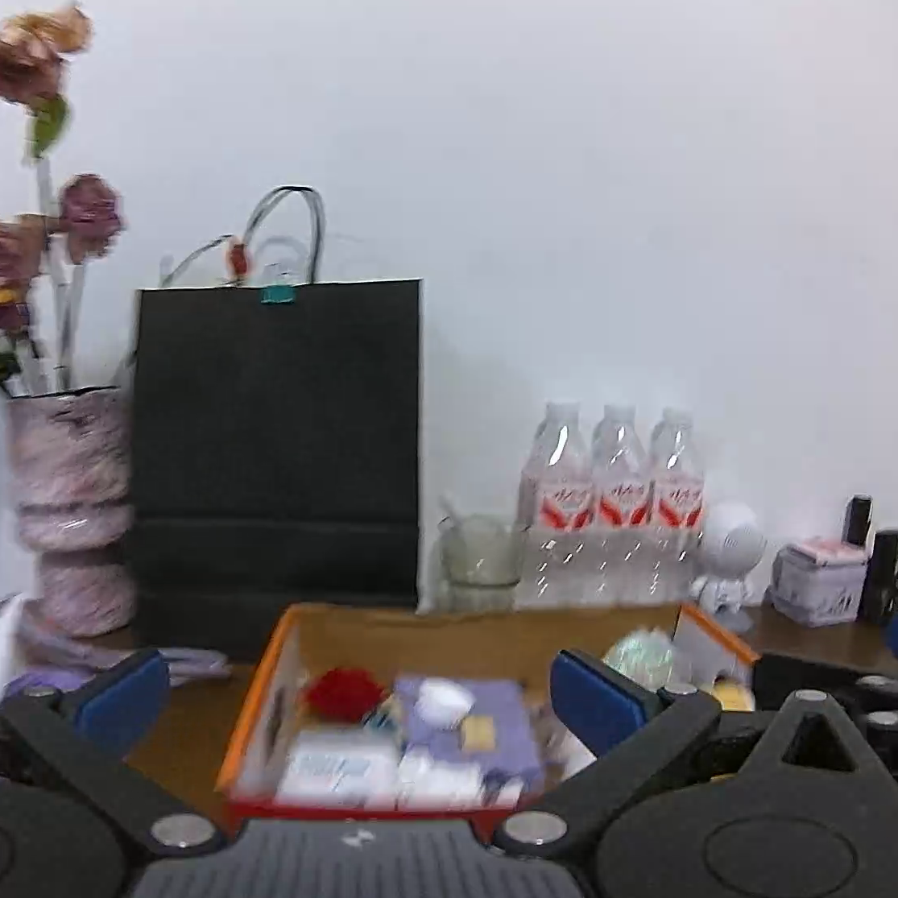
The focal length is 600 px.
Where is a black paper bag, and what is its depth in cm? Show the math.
Position in the image: (276, 459)
Edge pixels: (270, 629), (272, 288)
Apparent size = √((272 − 270)² + (629 − 288)²) = 341 px
Real size ≈ 29.4 cm
Depth = focal length × real size ÷ apparent size = 600 × 29.4 ÷ 341 = 51.7 cm
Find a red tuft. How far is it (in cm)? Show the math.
Position in the image: (345, 693)
Edge pixels: (304, 696), (384, 696)
Apparent size = 384 − 304 = 80 px
Real size ≈ 5.7 cm
Depth = focal length × real size ÷ apparent size = 600 × 5.7 ÷ 80 = 42.8 cm
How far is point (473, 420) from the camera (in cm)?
59.1
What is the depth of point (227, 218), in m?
0.558
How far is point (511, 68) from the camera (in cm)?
50.2
